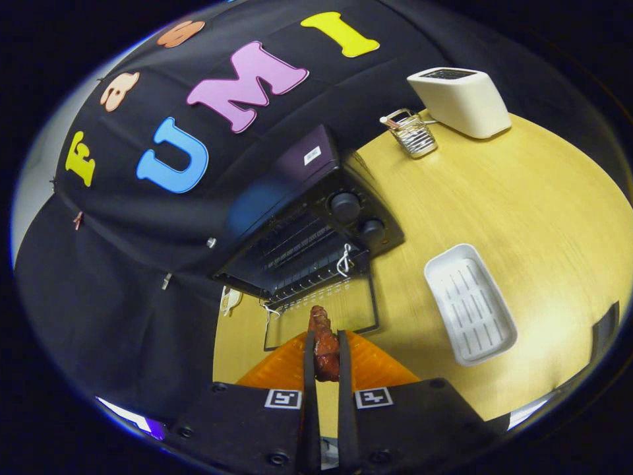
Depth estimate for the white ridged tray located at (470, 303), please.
about 0.193 m
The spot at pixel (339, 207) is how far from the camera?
about 0.240 m
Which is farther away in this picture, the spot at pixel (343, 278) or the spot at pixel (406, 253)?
the spot at pixel (343, 278)
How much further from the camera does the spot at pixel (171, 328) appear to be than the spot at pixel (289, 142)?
about 0.104 m
